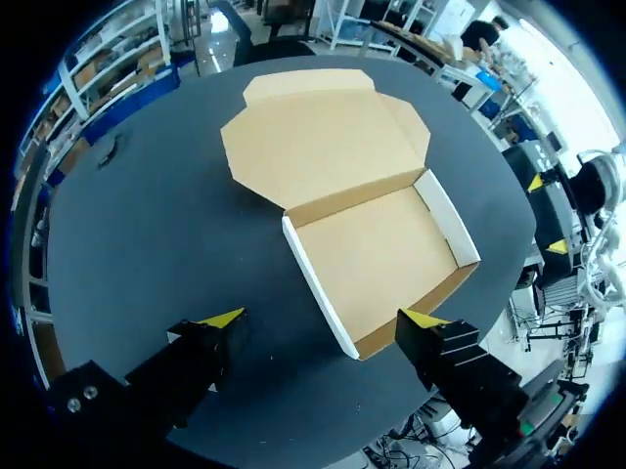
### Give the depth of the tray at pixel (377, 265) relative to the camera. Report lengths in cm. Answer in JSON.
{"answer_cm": 22.6}

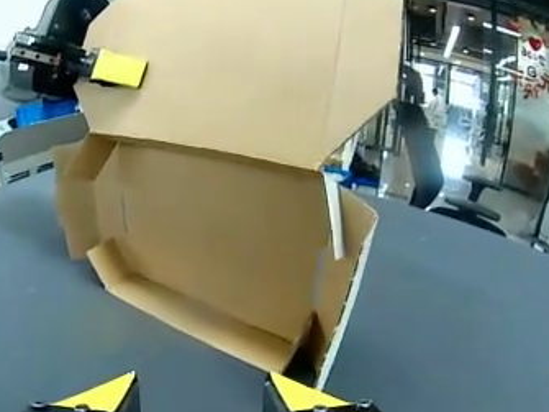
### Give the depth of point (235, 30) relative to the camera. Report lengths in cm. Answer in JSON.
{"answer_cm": 19.5}

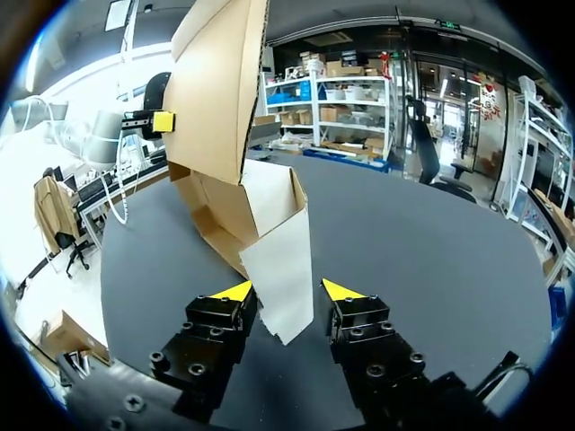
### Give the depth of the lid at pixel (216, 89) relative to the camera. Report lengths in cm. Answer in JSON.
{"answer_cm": 9.5}

